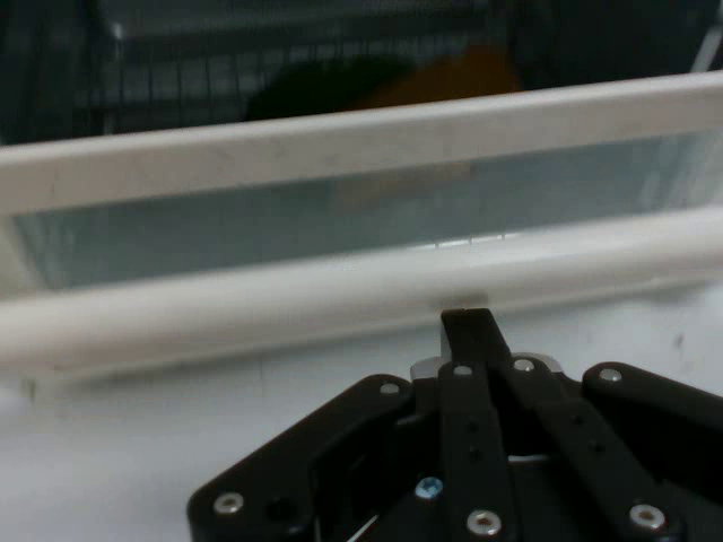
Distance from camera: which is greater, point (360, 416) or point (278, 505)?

Of point (360, 416) and point (278, 505), the one with the larger depth is point (360, 416).

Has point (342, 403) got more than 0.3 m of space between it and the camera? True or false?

False

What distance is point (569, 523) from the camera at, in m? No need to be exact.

From the viewpoint of this photo, point (569, 523) is 0.10 m away.

